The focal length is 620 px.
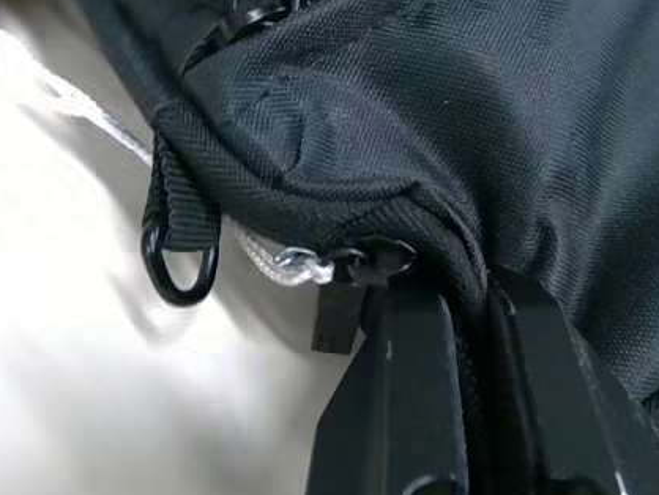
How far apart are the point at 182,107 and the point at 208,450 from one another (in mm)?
57

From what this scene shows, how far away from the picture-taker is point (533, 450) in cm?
6.0

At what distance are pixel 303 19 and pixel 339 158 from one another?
0.023 meters

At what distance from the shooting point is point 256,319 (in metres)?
0.118

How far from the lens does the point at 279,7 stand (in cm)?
9.2

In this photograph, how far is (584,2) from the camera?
0.341 feet

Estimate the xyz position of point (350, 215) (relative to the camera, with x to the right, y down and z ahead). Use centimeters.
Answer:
(0.3, -0.4, 7.9)

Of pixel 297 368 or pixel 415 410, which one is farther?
pixel 297 368

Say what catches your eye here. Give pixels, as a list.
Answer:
- small black ring (178,270)

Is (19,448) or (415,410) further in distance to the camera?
(19,448)

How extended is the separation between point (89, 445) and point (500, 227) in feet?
0.250

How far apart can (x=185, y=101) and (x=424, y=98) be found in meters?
0.035

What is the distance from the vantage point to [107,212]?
11.9 cm

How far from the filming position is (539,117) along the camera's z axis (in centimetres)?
9.6

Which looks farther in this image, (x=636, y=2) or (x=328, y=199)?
(x=636, y=2)

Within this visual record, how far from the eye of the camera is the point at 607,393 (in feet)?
0.215

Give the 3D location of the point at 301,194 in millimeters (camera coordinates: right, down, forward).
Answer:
(-3, -7, 80)

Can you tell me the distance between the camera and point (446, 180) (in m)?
0.093
